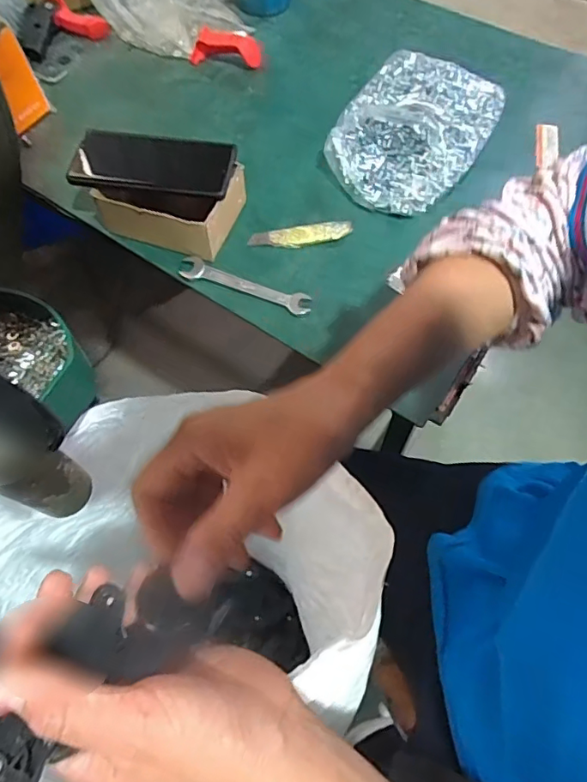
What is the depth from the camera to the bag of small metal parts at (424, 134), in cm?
60.5
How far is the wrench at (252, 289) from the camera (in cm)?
52.5
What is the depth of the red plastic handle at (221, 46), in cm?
65.1
